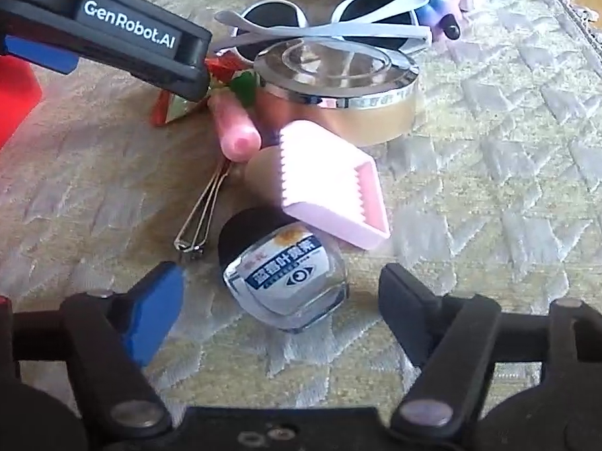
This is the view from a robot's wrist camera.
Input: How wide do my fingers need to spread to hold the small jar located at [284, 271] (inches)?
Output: About 1.4 inches, judging by the image.
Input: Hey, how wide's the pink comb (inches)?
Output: Looks like 1.8 inches.
